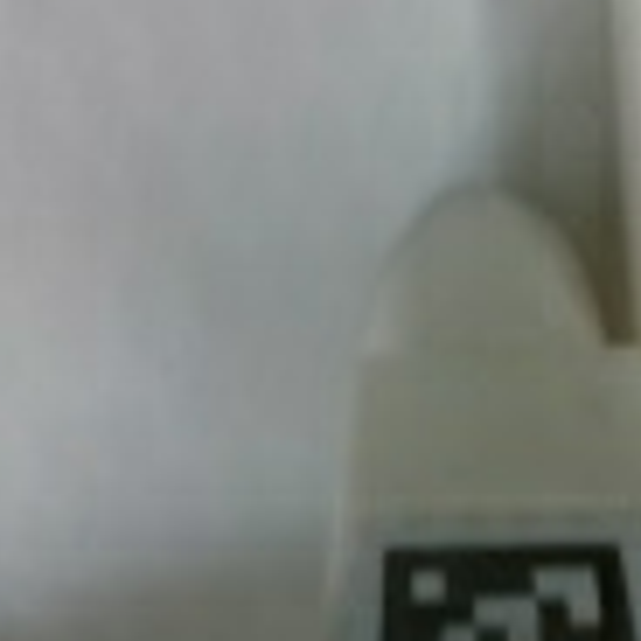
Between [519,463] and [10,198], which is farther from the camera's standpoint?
[10,198]

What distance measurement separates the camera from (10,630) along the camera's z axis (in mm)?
161

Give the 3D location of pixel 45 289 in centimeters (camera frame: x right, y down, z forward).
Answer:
(-3.6, -0.2, 15.0)

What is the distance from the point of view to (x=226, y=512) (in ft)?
0.504

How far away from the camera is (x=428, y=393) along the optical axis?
9.9 cm

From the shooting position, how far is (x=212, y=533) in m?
0.155

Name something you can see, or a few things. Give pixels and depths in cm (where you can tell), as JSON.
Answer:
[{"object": "leg", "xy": [505, 533]}, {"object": "white tray floor", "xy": [3, 289], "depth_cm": 15.0}]

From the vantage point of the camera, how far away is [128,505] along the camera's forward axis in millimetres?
155

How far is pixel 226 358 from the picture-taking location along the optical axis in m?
0.149

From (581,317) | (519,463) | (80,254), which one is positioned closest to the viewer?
(519,463)

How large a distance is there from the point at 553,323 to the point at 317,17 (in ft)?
0.123

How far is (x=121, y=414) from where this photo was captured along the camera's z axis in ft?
0.499

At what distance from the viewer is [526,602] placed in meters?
0.082

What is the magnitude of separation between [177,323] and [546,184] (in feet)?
0.163

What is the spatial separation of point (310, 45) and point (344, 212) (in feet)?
0.042

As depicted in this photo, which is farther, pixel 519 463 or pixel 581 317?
pixel 581 317

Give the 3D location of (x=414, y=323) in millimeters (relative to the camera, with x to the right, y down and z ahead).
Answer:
(11, 0, 129)

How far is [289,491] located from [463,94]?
3.9 centimetres
